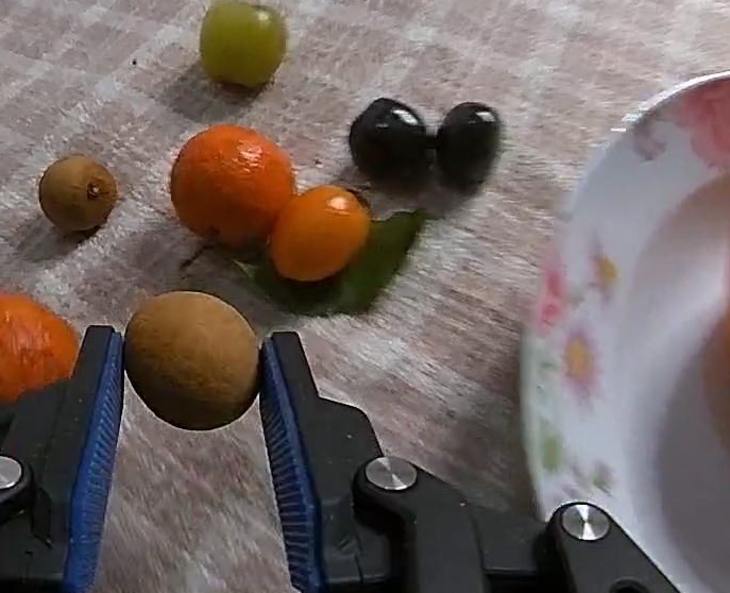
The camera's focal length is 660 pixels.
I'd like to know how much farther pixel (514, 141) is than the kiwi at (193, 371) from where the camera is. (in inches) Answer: 3.8 inches.
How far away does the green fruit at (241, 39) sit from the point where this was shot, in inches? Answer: 8.4 inches.
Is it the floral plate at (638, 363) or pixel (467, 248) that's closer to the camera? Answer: The floral plate at (638, 363).
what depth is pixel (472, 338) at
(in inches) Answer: 7.0 inches.
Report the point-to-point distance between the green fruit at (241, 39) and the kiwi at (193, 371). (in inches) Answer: 5.7 inches.
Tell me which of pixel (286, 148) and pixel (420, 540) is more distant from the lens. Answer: Pixel (286, 148).
